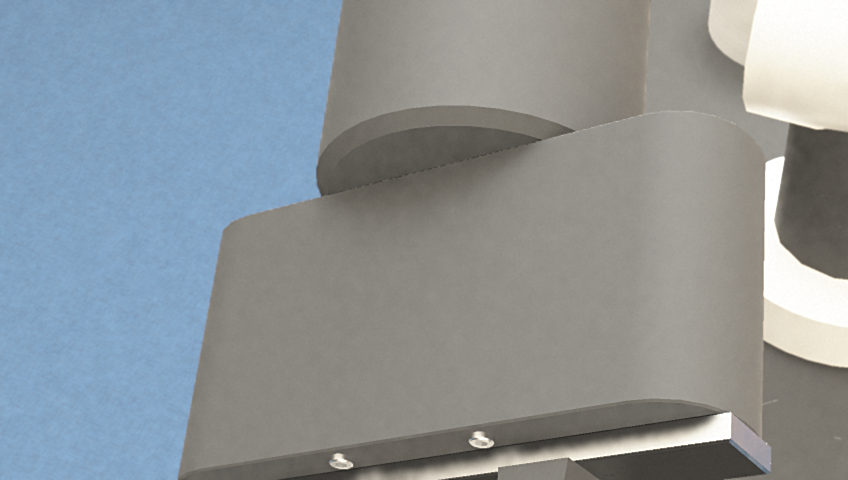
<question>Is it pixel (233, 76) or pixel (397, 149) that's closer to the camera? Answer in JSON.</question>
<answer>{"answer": "pixel (397, 149)"}</answer>
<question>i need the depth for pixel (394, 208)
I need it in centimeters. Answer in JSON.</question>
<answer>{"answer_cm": 38.3}</answer>
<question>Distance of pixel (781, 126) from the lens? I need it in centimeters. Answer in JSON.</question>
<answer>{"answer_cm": 101.6}</answer>
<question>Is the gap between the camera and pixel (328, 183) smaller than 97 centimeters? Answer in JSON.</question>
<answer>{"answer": true}</answer>
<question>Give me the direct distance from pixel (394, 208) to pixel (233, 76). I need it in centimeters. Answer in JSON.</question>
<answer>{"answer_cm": 222.4}</answer>
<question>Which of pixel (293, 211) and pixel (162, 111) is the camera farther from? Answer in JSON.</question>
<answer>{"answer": "pixel (162, 111)"}</answer>
